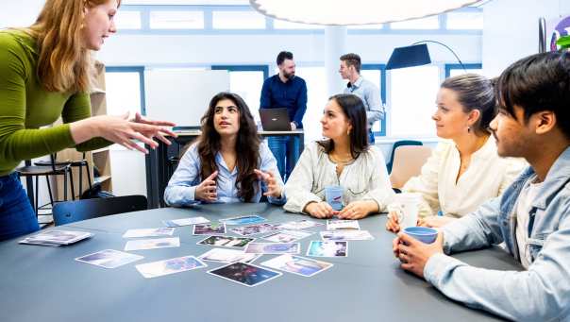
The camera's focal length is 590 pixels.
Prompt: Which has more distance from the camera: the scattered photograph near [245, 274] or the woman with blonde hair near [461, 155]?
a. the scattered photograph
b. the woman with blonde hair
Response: b

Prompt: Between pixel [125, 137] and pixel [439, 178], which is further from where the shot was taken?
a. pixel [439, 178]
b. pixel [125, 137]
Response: a

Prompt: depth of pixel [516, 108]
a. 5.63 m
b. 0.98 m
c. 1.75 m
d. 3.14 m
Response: c

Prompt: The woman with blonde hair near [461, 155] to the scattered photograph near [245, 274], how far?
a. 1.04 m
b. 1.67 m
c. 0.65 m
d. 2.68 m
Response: a

